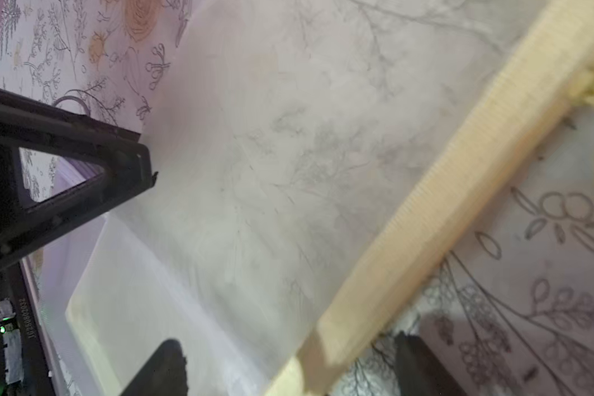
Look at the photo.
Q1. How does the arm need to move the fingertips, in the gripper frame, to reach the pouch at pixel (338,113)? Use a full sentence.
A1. For the jaws to reach the pouch at pixel (338,113), they need to travel 0.5 inches right, 1.8 inches up and 1.7 inches forward.

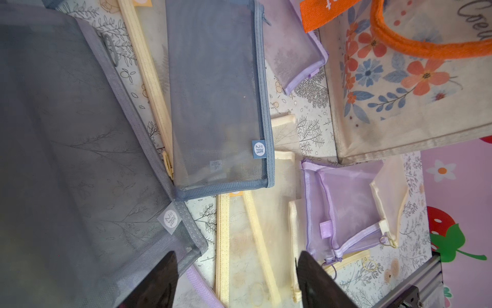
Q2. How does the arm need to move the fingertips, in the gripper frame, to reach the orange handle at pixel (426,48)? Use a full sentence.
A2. For the jaws to reach the orange handle at pixel (426,48), they need to travel 8.1 inches right, 4.1 inches up and 6.3 inches forward.

